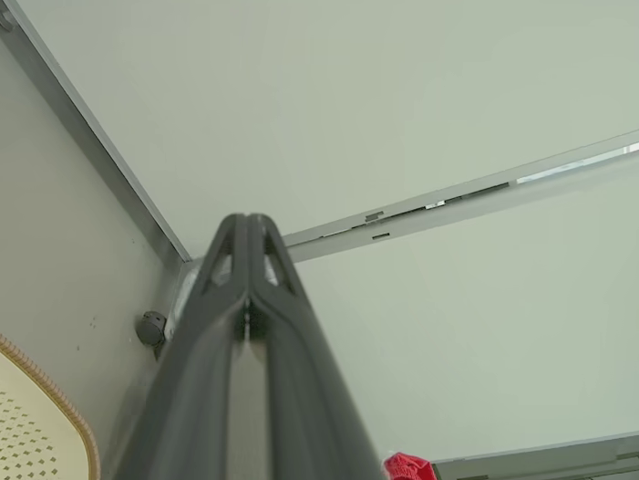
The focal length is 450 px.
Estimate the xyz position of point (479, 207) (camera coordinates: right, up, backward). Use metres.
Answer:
(0.296, 0.063, -0.909)

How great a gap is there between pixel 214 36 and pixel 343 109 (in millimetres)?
243

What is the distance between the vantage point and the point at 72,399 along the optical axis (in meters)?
0.625

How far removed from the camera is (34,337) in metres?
0.583

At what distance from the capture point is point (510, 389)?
1.292m

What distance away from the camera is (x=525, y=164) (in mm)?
854

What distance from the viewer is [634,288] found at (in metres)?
1.067

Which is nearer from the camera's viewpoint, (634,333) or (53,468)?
(53,468)

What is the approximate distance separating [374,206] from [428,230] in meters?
0.124

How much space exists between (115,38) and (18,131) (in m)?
0.219

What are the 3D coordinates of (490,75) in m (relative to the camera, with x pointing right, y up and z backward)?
(0.266, 0.260, -0.739)

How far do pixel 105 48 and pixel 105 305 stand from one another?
43.8cm

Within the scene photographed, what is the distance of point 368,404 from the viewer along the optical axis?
1321 mm

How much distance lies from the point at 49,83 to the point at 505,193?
871 mm

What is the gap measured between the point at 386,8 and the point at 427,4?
0.058 m

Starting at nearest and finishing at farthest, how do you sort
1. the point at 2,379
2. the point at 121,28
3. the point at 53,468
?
the point at 2,379 < the point at 53,468 < the point at 121,28

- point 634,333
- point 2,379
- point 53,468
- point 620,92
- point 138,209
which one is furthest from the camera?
point 634,333

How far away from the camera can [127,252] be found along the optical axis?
0.849m

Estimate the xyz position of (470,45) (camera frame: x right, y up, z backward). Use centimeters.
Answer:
(22.8, 29.6, -70.4)

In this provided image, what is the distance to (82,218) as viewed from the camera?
73.9cm

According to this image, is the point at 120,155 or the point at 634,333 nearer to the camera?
the point at 120,155

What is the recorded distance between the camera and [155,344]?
0.838 m

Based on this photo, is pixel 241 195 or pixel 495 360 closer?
pixel 241 195
